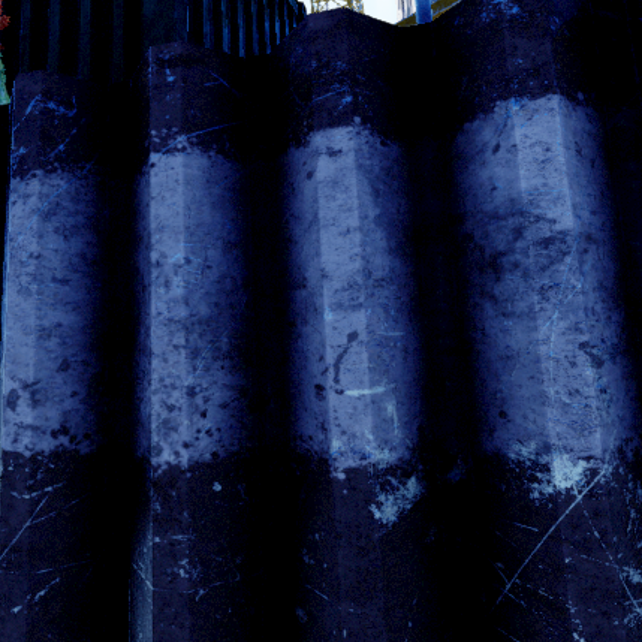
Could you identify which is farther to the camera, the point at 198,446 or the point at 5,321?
the point at 5,321

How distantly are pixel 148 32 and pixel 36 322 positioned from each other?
1.97 meters

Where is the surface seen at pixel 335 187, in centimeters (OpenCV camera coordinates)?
(4, -36, 127)

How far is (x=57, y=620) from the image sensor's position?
1411mm

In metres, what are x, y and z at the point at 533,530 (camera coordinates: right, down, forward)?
(0.49, 0.48, 1.21)

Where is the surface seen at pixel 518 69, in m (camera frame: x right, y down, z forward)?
(0.49, -0.64, 1.20)

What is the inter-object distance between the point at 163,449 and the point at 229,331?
37 cm

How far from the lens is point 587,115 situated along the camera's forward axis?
126 cm

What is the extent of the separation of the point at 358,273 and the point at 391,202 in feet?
0.78

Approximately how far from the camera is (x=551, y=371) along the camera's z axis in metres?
1.17

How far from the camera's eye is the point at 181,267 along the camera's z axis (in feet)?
4.37

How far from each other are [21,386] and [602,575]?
61.8 inches

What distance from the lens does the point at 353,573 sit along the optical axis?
48.3 inches

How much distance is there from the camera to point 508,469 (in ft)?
4.10

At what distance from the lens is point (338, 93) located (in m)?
1.28

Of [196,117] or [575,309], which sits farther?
[196,117]

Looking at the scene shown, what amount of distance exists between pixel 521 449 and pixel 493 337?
272mm

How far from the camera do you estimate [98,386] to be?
1.50 metres

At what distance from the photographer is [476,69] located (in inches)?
50.2

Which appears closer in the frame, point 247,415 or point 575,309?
point 575,309

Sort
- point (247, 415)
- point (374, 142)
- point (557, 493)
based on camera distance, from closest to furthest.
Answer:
point (557, 493) → point (374, 142) → point (247, 415)

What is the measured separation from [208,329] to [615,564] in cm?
110

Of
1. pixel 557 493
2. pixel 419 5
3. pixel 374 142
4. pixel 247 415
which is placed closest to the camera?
pixel 557 493
